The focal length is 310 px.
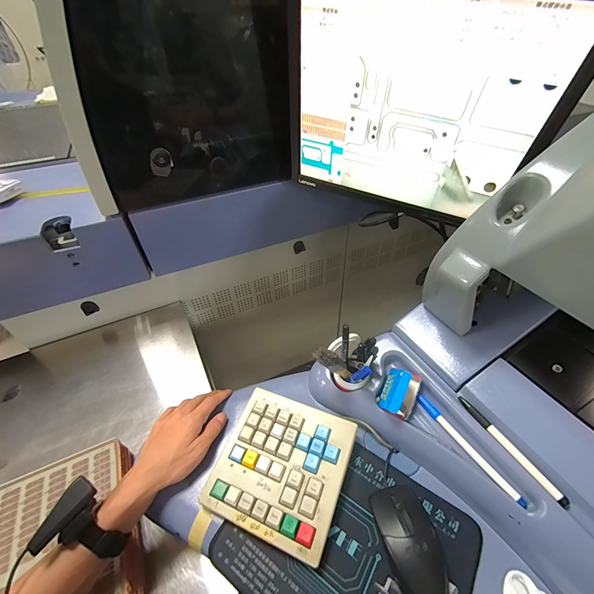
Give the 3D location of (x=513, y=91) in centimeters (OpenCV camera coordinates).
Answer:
(26.3, -25.0, 37.1)

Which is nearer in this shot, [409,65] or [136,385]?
[409,65]

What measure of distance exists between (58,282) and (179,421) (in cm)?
38.8

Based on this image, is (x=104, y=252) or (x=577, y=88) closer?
(x=577, y=88)

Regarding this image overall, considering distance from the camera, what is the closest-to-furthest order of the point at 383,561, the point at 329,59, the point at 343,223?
the point at 383,561 < the point at 329,59 < the point at 343,223

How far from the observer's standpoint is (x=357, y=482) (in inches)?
15.30

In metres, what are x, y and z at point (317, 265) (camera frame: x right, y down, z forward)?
(0.064, -0.096, 0.936)

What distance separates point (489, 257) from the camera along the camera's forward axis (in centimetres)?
32.8

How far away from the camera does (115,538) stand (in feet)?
1.145

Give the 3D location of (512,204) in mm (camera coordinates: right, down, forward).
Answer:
(226, -97, 321)

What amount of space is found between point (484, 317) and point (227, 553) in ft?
1.440

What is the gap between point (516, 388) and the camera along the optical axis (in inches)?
14.55

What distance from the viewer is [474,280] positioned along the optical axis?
339 millimetres

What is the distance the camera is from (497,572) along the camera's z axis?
32.0 centimetres

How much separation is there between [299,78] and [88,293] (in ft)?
1.809

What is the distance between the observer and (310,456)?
1.261 ft

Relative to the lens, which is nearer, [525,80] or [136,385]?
[525,80]

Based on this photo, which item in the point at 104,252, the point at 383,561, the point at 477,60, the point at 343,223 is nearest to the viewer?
the point at 383,561

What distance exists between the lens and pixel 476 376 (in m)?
0.394

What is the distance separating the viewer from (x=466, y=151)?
1.451ft

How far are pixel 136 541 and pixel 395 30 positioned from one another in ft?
2.491

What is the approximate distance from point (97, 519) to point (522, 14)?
0.720 meters

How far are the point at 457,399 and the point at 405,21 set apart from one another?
47.1 cm
